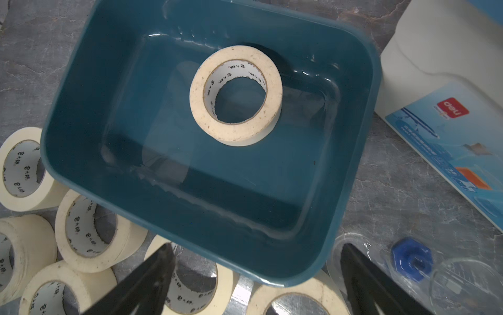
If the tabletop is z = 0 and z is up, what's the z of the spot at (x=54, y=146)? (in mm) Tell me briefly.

It's 65 mm up.

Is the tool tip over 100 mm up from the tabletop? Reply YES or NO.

YES

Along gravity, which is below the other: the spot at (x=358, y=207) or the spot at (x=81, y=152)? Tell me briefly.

The spot at (x=358, y=207) is lower.

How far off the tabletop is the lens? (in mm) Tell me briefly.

The camera is at 246 mm.

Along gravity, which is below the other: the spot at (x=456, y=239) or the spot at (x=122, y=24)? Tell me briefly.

The spot at (x=456, y=239) is lower.

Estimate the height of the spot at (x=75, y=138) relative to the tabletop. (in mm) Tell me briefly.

Its height is 47 mm.

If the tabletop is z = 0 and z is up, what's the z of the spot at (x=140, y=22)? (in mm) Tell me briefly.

Its height is 42 mm.

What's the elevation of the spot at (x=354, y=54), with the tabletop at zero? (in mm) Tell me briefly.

It's 62 mm up.

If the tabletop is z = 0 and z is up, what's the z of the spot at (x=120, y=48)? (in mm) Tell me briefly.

It's 35 mm up.

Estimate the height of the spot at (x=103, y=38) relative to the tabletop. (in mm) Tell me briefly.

It's 57 mm up.

